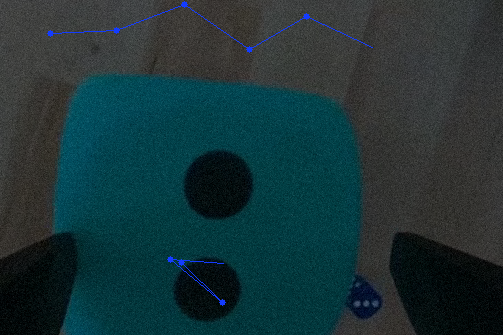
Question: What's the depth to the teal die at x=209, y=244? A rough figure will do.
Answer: 0.11 m.

